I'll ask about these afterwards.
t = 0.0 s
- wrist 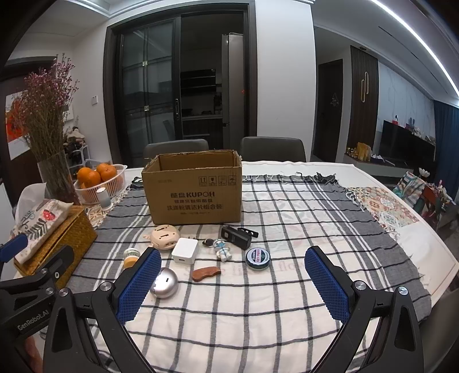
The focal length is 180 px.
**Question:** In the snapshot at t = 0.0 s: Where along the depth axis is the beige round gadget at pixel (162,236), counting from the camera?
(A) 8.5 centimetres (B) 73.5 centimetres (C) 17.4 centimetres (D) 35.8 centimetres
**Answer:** D

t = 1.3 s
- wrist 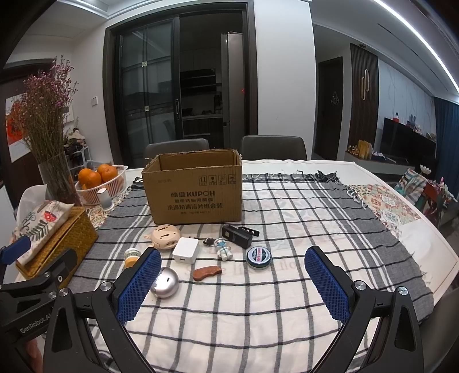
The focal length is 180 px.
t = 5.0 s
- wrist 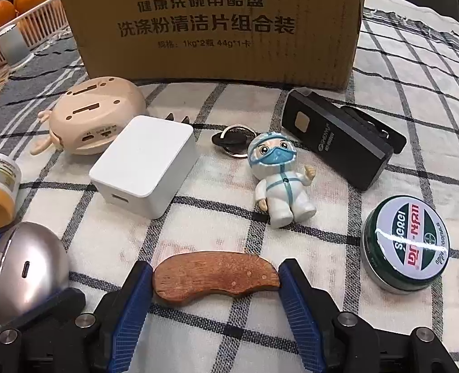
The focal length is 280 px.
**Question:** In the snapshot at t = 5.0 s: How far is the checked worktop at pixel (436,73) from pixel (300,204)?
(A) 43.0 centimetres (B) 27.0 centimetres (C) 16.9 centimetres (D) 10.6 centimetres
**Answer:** B

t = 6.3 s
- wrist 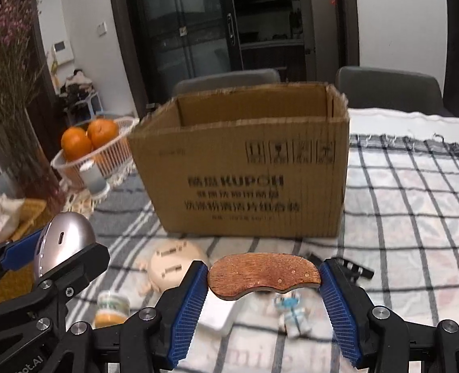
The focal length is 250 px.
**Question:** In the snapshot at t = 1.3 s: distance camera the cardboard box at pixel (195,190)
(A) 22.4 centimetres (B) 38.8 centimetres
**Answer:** B

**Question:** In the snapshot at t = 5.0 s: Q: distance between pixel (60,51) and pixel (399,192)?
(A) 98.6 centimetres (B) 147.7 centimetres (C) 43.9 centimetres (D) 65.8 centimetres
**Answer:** C

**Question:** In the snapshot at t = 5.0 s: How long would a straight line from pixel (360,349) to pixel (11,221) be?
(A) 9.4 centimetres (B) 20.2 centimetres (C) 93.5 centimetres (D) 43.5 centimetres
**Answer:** B

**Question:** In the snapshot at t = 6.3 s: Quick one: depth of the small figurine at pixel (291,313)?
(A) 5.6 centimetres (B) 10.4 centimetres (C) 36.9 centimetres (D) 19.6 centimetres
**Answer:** D

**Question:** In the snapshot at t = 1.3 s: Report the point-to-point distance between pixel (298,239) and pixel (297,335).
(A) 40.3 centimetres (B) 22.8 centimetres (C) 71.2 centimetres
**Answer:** B

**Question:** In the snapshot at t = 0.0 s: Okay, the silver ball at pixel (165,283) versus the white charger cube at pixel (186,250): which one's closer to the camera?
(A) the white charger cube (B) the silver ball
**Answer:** B

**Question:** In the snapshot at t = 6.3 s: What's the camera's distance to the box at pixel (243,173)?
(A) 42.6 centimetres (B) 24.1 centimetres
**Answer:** B

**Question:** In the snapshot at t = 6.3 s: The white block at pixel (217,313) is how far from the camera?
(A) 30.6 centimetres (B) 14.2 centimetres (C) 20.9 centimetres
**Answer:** C

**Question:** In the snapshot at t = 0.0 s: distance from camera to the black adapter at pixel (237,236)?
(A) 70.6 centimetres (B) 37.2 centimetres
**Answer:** B

